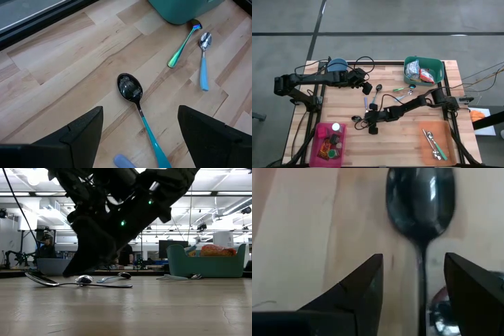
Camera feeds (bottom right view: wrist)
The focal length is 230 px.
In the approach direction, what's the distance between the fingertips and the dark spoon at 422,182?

3.5 cm.

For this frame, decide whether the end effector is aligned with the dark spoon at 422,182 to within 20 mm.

nope

